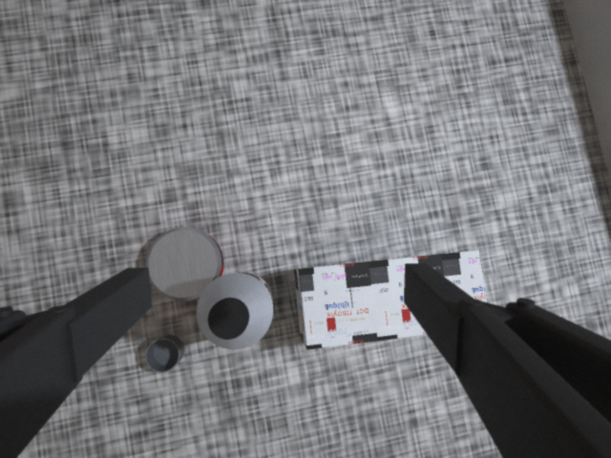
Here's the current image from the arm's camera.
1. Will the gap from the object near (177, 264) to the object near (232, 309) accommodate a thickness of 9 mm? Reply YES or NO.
NO
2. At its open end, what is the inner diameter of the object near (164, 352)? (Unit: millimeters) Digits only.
35
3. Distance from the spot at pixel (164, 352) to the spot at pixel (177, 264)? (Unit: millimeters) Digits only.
109
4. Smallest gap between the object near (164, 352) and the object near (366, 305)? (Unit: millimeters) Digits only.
139
